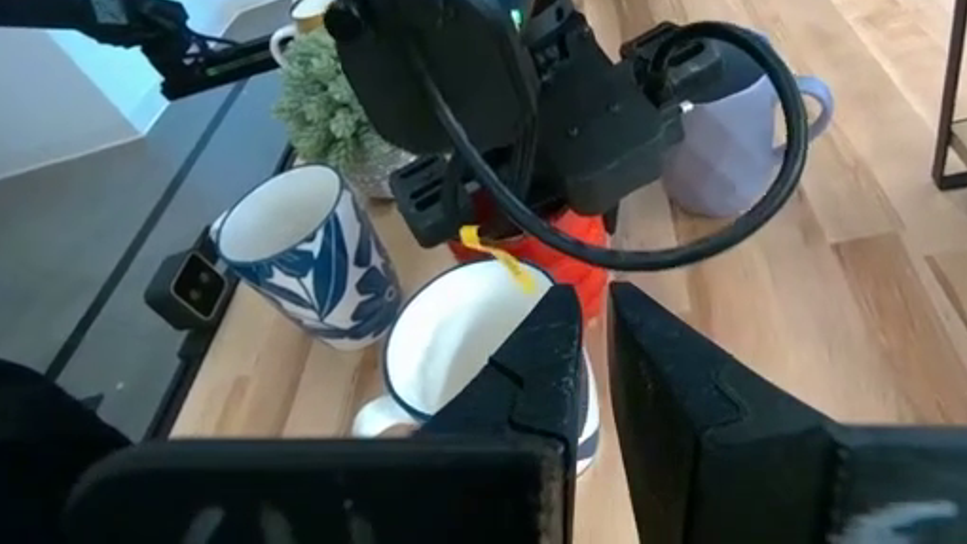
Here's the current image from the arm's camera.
[request] A caption banner slides in from one edge of the photo. From which edge, top or bottom, must it come to cover the handle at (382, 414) before the blue-grey mug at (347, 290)?
[reply] bottom
[request] Would a line sliding down from the top of the photo reach the blue-grey mug before the handle?
[reply] yes
[request] If you ran a tape measure from the lens to each object, which of the blue-grey mug or the handle would give the smaller reading?
[reply] the handle
